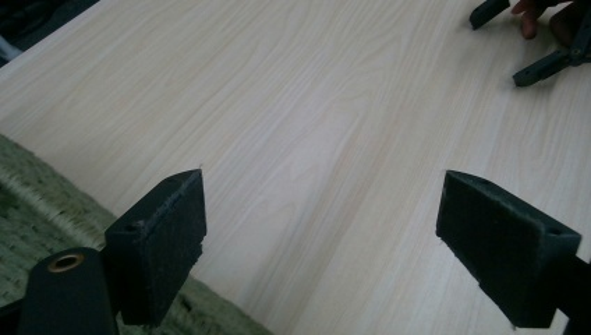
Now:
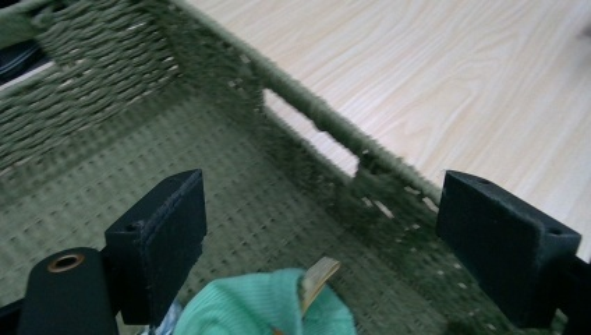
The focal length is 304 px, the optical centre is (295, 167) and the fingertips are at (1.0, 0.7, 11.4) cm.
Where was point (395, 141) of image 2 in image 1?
[280, 191]
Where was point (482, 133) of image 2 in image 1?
[373, 159]
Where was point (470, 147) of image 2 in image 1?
[361, 179]
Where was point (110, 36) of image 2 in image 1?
out of view
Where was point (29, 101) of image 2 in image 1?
out of view
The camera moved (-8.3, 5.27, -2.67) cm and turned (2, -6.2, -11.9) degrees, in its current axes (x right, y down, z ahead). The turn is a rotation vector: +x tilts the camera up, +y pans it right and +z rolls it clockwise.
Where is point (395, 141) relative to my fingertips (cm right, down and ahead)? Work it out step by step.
In image 1: (280, 191)
Lens distortion: small
With the camera's turn undone = (280, 191) rotated by (-2, 6.2, 11.9) degrees = (307, 201)
Parallax in x = 307 - 395 = -88 px
Pixels from centre = 307 - 295 = 12 px
Depth = (focal length * move right - pixels from centre * move ahead) / parallax = (304 * (-8.3) - 12 * (-2.67)) / (-88) = (-2523.2 - (-32.04)) / (-88) = -2491.16 / (-88) = 28.3 cm
Right of the camera = (x - centre x) * depth / focal length = (395 - 295) * 28.3 / 304 = 9.3 cm
Down from the camera = (y - centre y) * depth / focal length = (141 - 167) * 28.3 / 304 = -2.4 cm
From the fingertips = (right, down, depth) - fingertips = (9.3, -2.4, 28.3) - (1.0, 0.7, 11.4) = (8.3, -3.1, 16.9) cm
Between the fingers? no
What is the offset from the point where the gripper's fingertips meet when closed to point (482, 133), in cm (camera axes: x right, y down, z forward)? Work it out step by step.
In image 1: (373, 159)
Lens distortion: small
With the camera's turn undone = (373, 159) rotated by (-2, 6.2, 11.9) degrees = (408, 190)
Parallax in x = 408 - 482 = -74 px
Pixels from centre = 408 - 295 = 113 px
Depth = (focal length * move right - pixels from centre * move ahead) / parallax = (304 * (-8.3) - 113 * (-2.67)) / (-74) = (-2523.2 - (-301.71)) / (-74) = -2221.49 / (-74) = 30.0 cm
Right of the camera ≈ 18.7 cm
Down from the camera ≈ -3.4 cm
From the fingertips = (right, down, depth) - fingertips = (18.7, -3.4, 30.0) - (1.0, 0.7, 11.4) = (17.7, -4.1, 18.6) cm
Between the fingers? no
